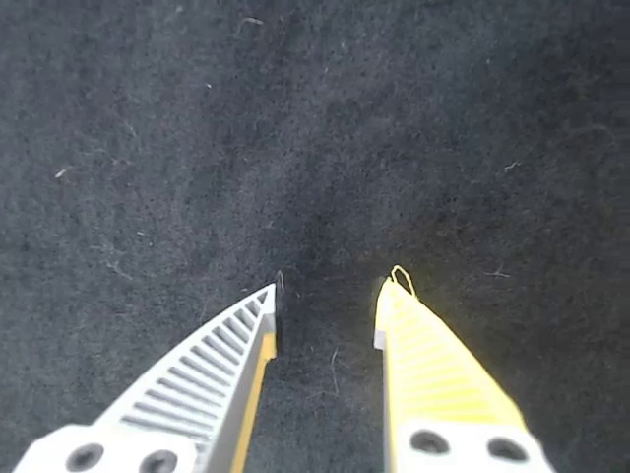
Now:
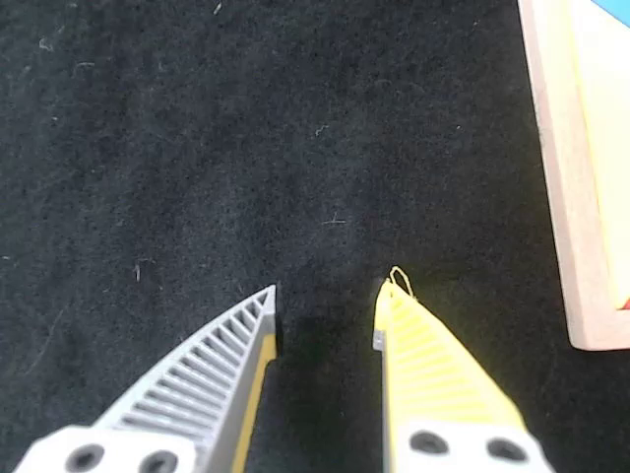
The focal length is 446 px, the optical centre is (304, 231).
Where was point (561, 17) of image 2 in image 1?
out of view
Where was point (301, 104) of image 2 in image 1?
[498, 129]
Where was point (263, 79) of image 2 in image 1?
[461, 87]
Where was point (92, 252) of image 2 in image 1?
[234, 248]
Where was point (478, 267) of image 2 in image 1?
[624, 342]
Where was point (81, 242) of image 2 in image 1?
[224, 235]
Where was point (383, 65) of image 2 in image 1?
[606, 101]
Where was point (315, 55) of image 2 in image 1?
[531, 69]
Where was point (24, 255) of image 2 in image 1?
[161, 236]
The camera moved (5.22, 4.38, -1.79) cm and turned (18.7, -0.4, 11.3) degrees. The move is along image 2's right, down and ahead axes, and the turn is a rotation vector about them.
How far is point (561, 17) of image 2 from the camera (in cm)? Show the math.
Same point in image 1: out of view, so can't triangulate
Depth by eye ≈ 14.2 cm
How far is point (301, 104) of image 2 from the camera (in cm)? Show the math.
Same point in image 1: (498, 129)
Lens distortion: small
With the camera's turn undone = (498, 129) rotated by (-18.7, 0.4, -11.3) degrees = (486, 240)
Disparity in x = 486 − 301 = 185 px
Pixels from centre = 486 − 304 = 182 px
Depth = (focal length × move right − pixels from centre × move ahead) ÷ disparity = (446 × 5.22 − 182 × (-1.79)) ÷ 185 = (2328.12 − (-325.78)) ÷ 185 = 2653.9 ÷ 185 = 14.3 cm
